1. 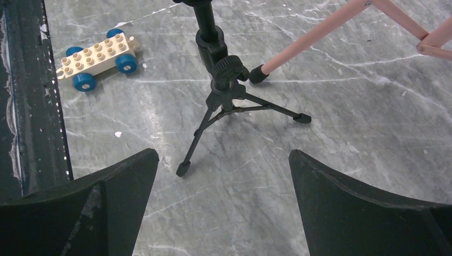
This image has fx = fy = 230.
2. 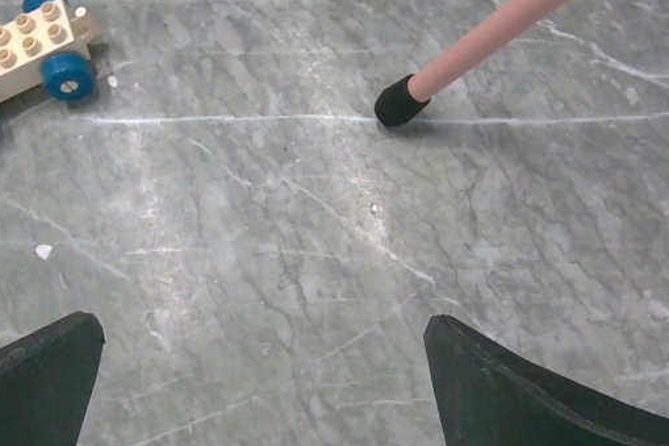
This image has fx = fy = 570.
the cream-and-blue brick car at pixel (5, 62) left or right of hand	Left
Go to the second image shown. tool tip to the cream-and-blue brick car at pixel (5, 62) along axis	20.2 centimetres
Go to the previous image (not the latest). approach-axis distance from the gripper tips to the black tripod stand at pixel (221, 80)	4.5 centimetres
